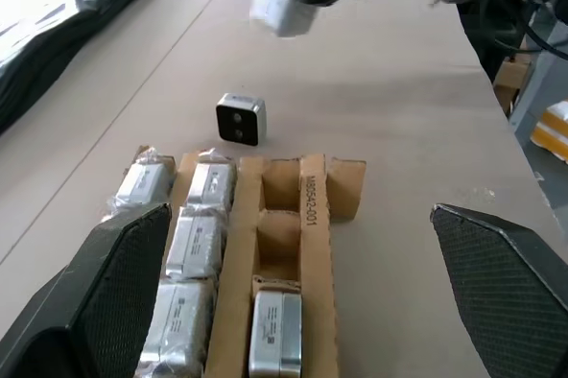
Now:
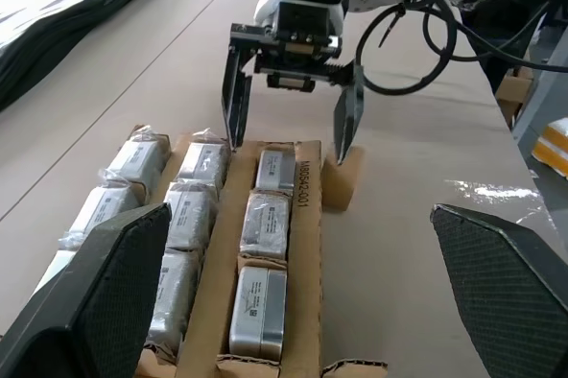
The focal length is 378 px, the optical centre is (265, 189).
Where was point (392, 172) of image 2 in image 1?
[397, 180]
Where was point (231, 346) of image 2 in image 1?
[251, 375]
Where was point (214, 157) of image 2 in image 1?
[221, 179]
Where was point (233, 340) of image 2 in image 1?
[253, 368]
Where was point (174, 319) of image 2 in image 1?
[193, 351]
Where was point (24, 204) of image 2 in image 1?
[34, 229]
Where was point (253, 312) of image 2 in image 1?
[271, 339]
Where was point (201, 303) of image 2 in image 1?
[218, 331]
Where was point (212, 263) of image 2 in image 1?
[227, 288]
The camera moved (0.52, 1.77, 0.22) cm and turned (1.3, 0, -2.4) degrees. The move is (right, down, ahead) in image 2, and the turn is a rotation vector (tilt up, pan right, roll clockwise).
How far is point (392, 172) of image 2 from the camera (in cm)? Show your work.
Same point in image 1: (397, 180)
Lens distortion: small
Without the rotation = (397, 180) rotated by (-1.3, 0, 2.4) degrees = (397, 194)
Shift in y = 194 - 172 = 22 px
Pixels from centre = 194 - 189 = 5 px
Depth = (focal length × move down - pixels from centre × move ahead) / shift = (378 × 1.77 - 5 × 0.22) / 22 = (669.06 - 1.1) / 22 = 667.96 / 22 = 30.4 cm
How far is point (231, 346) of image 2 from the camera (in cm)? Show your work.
Same point in image 1: (251, 375)
Lens distortion: small
Without the rotation = (251, 375) rotated by (-1.3, 0, 2.4) degrees = (243, 385)
Shift in y = 385 - 346 = 39 px
Pixels from centre = 385 - 189 = 196 px
Depth = (focal length × move down - pixels from centre × move ahead) / shift = (378 × 1.77 - 196 × 0.22) / 39 = (669.06 - 43.12) / 39 = 625.94 / 39 = 16.0 cm
